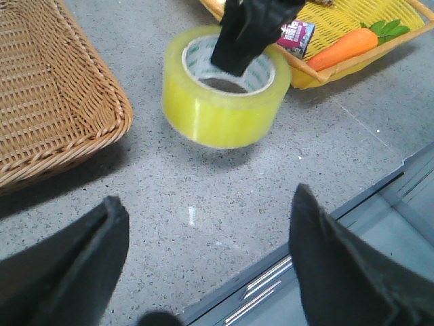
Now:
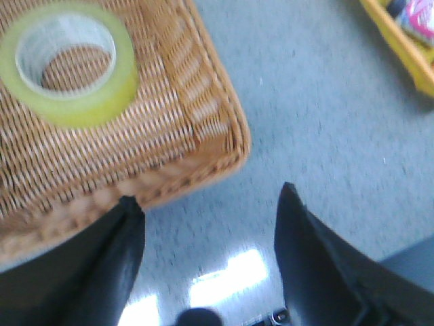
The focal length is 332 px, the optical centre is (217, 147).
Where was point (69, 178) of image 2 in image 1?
out of view
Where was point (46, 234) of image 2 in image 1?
out of view
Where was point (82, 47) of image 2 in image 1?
out of view
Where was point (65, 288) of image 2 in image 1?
on the gripper
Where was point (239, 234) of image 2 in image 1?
[138, 225]
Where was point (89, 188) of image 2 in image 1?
out of view
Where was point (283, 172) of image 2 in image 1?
[182, 163]
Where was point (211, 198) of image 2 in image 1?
[105, 194]
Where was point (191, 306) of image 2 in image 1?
hidden
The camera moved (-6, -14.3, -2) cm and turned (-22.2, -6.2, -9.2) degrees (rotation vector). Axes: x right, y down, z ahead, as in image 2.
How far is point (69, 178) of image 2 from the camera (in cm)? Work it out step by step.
In image 1: out of view, so can't triangulate
Depth ≈ 30.9 cm
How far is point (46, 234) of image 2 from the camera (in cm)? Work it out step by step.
In image 1: out of view, so can't triangulate
Depth ≈ 24.3 cm
